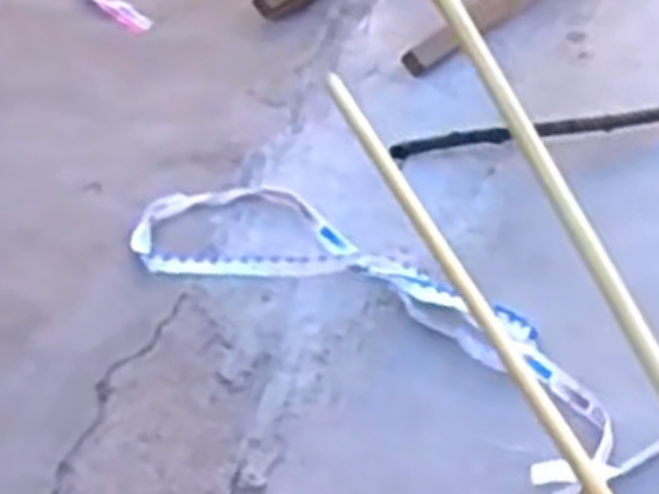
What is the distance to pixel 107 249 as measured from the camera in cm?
121.6

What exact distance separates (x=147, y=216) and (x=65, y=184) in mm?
130

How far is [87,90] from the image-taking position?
4.715 feet

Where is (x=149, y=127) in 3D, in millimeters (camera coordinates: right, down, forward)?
(-192, -129, 1372)

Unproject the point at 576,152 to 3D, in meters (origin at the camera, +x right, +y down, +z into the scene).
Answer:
(0.237, -0.090, 1.180)

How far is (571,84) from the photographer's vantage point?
1293mm

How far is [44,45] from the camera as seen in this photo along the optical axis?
150.1cm

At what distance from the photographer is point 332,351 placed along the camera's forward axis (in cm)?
108.2

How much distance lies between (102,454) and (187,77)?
0.53 m

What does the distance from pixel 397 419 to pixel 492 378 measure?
8.5 centimetres

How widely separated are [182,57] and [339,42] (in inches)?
7.41

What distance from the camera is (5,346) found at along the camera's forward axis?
115.4 centimetres

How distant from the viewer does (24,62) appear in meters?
1.48

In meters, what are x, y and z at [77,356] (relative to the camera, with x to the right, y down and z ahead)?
(-0.215, 0.093, 1.117)

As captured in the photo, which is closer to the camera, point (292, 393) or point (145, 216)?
point (292, 393)

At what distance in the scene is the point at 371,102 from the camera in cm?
132.3

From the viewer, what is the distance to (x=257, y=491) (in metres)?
0.99

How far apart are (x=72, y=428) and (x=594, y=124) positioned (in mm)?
565

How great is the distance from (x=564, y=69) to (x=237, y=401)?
52.1cm
